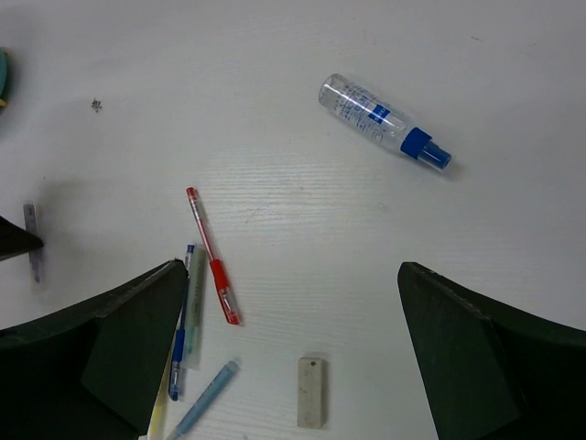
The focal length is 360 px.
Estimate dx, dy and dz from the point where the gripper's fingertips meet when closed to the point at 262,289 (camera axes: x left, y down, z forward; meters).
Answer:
(0.026, 0.045, 0.188)

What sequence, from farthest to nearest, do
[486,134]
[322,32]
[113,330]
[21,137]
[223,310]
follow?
[21,137] > [322,32] > [223,310] > [486,134] > [113,330]

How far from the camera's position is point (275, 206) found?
34.8 cm

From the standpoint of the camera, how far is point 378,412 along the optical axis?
286 mm

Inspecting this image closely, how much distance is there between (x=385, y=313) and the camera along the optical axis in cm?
29.8

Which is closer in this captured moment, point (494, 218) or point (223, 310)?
point (494, 218)

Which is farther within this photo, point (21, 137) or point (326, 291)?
point (21, 137)

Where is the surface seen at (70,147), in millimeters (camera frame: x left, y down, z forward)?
(280, -91, 456)

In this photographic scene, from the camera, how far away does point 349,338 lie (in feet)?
0.997

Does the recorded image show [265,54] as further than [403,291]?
Yes

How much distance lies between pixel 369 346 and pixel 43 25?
2.025ft

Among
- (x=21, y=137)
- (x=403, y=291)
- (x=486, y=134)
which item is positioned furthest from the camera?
(x=21, y=137)

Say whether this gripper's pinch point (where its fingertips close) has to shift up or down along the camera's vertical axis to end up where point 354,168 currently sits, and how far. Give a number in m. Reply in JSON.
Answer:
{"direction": "up", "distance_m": 0.067}

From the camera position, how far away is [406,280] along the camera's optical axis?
0.456 feet

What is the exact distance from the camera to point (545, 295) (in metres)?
0.264

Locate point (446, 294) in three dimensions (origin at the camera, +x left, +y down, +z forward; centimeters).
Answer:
(-4.4, 2.1, 10.1)

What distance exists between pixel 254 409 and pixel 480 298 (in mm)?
279

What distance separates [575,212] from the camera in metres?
0.267

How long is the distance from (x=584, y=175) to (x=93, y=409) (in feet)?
1.102

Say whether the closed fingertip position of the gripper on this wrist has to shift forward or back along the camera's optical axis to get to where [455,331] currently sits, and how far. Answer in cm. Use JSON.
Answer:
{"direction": "back", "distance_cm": 5.4}

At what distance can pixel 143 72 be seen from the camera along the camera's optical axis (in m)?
0.439

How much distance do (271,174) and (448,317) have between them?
10.76 inches

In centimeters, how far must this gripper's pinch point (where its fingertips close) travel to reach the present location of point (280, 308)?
19.0

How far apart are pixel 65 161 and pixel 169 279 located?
1.354ft

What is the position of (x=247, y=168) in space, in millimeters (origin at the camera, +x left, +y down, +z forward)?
(43, -51, 366)

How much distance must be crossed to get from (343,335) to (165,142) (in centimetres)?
28.2

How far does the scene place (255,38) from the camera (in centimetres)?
39.2
